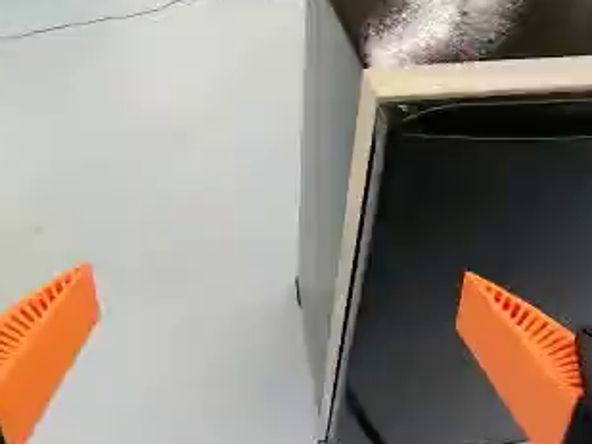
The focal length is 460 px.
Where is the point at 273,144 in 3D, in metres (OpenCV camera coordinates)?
(-0.081, -0.277, 1.607)

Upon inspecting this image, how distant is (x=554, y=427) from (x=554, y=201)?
0.369 metres

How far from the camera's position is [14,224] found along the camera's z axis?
129.5 cm

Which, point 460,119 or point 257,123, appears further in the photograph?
point 257,123

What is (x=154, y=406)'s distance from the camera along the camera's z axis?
3.164 ft

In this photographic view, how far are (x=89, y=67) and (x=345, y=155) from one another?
1859 mm

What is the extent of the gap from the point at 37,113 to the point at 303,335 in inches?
53.90

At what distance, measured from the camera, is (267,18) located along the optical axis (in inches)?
94.91

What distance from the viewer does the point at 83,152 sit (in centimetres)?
154.2

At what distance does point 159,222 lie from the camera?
1321mm

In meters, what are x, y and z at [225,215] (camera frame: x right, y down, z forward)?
(-0.210, -0.020, 1.352)

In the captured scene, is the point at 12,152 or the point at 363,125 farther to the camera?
the point at 12,152

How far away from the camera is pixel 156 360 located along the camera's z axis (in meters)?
1.033

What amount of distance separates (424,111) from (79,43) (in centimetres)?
226.2

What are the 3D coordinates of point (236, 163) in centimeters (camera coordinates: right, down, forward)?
(-20.0, -19.8, 152.5)

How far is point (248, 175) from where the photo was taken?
1484 millimetres

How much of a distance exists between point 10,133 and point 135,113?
0.445 meters

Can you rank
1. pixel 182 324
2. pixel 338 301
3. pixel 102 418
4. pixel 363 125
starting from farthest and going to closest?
pixel 182 324
pixel 102 418
pixel 338 301
pixel 363 125

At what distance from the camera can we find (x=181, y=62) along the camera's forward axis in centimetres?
202.7

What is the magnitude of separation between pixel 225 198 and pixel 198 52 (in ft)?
3.416

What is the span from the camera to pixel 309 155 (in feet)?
2.555

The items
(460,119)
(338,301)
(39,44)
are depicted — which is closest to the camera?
(460,119)

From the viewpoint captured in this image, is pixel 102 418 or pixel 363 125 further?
pixel 102 418
